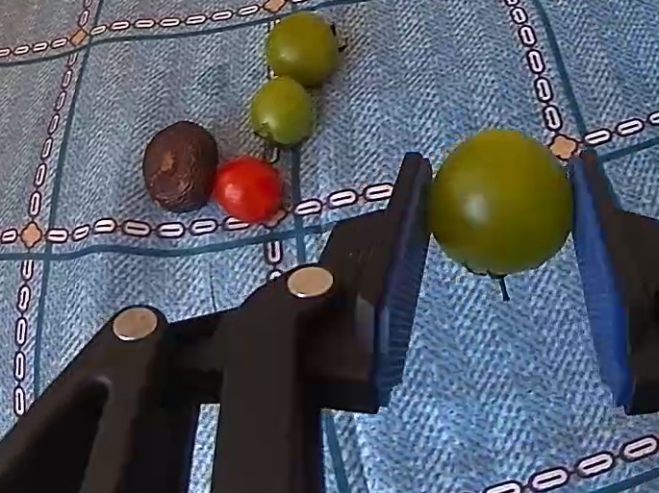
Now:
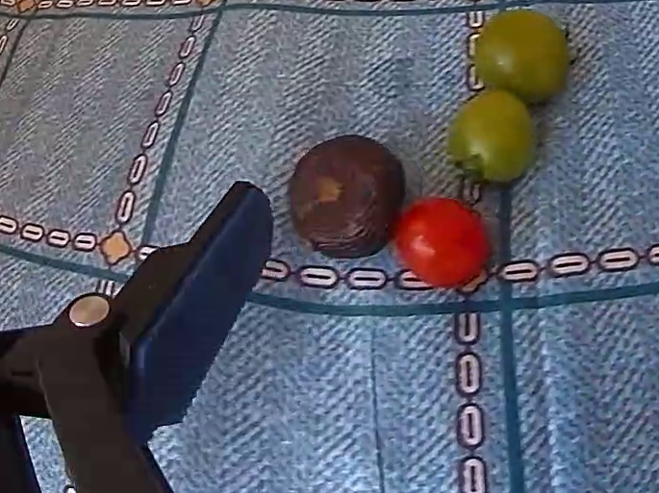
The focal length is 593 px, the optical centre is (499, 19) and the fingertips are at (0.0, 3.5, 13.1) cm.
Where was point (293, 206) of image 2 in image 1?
[147, 180]
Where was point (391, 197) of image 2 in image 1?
[207, 161]
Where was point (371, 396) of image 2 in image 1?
[212, 310]
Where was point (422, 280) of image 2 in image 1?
[239, 221]
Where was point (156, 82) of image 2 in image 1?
[46, 109]
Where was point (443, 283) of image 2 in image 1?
[251, 220]
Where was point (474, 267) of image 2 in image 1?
[273, 207]
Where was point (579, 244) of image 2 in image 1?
[349, 183]
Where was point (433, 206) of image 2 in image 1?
[238, 164]
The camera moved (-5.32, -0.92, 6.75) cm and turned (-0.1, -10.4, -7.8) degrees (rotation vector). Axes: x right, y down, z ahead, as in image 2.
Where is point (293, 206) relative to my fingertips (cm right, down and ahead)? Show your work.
In image 1: (147, 180)
Lens distortion: too large to triangulate
Depth by eye ≈ 17.1 cm
Right of the camera ≈ -6.4 cm
Down from the camera ≈ 5.8 cm
From the fingertips = (right, down, depth) - fingertips = (-6.4, 5.8, 17.1) - (0.0, 3.5, 13.1) = (-6.4, 2.3, 4.0) cm
Between the fingers? no
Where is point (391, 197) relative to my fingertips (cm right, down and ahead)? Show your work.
In image 1: (207, 161)
Lens distortion: too large to triangulate
Depth by eye ≈ 16.7 cm
Right of the camera ≈ -3.2 cm
Down from the camera ≈ 5.2 cm
From the fingertips = (right, down, depth) - fingertips = (-3.2, 5.2, 16.7) - (0.0, 3.5, 13.1) = (-3.2, 1.7, 3.6) cm
Between the fingers? no
